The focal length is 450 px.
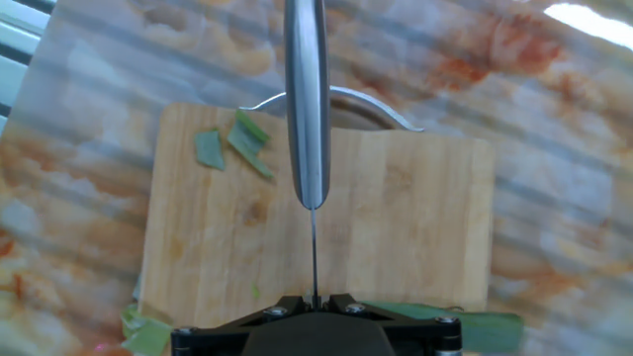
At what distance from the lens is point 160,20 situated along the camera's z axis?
32.5 cm

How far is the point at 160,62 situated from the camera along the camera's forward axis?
1.063 ft

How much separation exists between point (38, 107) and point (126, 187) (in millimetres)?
84

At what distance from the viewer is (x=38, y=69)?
31.9cm

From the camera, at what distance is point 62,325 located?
1.038 feet

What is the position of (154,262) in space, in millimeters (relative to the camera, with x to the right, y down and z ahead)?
(-112, 53, 303)

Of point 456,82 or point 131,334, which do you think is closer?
point 131,334

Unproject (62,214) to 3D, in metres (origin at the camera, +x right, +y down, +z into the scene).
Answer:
(-0.183, 0.021, 0.318)

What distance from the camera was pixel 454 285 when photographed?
0.313 metres

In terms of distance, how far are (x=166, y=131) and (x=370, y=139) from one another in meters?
0.141

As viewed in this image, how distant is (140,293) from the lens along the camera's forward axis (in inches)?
11.94

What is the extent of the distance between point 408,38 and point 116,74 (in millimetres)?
215

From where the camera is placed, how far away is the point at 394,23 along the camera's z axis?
33.4 centimetres

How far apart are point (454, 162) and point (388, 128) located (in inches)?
2.13

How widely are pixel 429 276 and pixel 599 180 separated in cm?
15.5

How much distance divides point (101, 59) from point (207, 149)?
10.5cm

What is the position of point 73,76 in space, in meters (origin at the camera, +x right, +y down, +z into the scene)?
(-0.176, -0.077, 0.320)

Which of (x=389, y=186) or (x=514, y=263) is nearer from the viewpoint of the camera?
(x=389, y=186)

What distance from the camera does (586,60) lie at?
0.343 metres

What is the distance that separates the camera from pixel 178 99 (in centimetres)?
32.4

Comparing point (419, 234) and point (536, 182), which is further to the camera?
point (536, 182)
